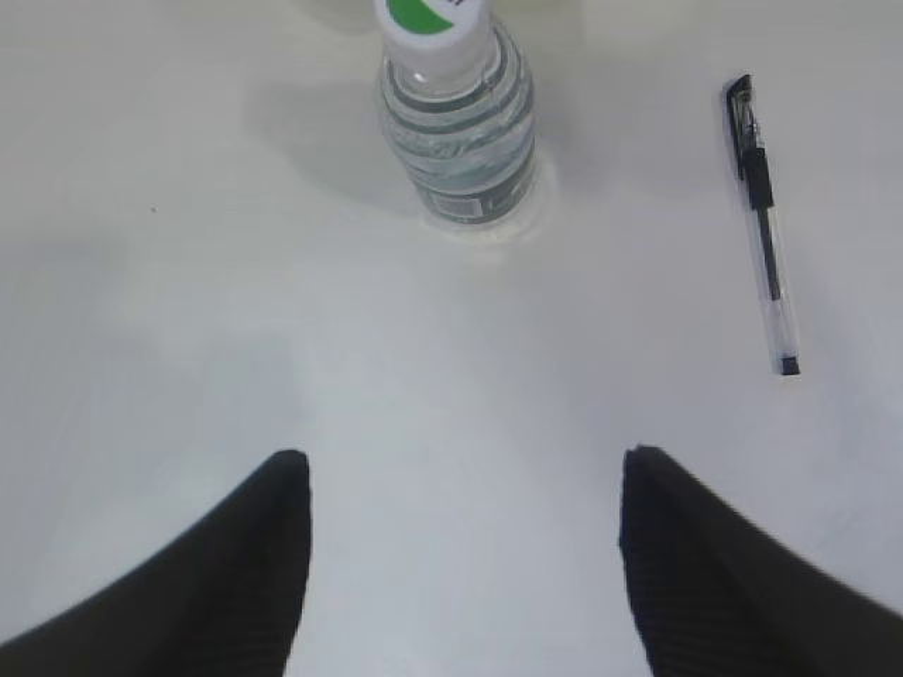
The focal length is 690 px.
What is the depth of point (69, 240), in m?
0.379
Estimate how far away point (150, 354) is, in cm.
36.8
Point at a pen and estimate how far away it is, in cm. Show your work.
Pixel: (741, 119)
Endpoints: (736, 81), (790, 374)
Size in pixels = √((790 − 736)² + (374 − 81)²) = 298 px
True size ≈ 14.7 cm
Depth = focal length × true size / size in pixels = 690 × 14.7 / 298 = 34.0 cm
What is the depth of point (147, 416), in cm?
36.4
